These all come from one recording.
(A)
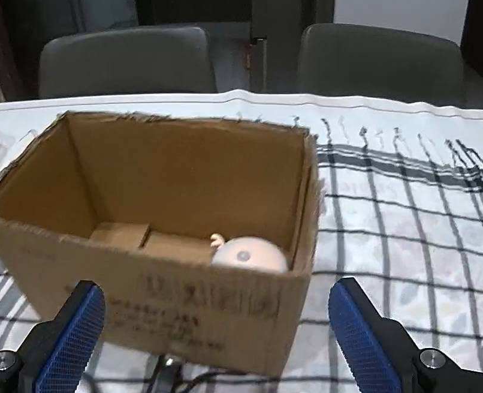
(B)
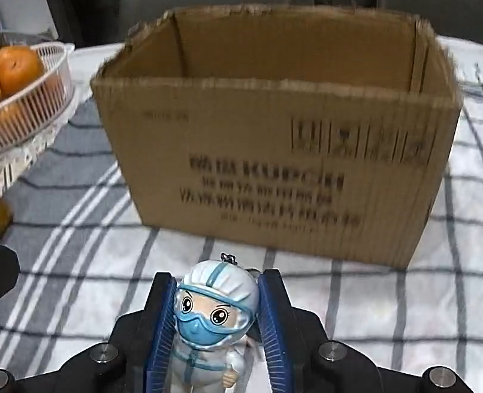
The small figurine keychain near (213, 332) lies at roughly 98 millimetres from the camera.
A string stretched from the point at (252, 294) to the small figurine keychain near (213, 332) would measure 18 millimetres.
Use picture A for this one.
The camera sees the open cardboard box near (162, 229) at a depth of 392 millimetres.
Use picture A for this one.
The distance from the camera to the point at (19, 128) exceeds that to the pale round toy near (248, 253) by 263 millimetres.
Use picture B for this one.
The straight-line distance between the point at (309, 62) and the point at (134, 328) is 290 millimetres.
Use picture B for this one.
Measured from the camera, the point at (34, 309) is 272 millimetres away.
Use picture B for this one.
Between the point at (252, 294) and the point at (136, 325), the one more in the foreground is the point at (136, 325).
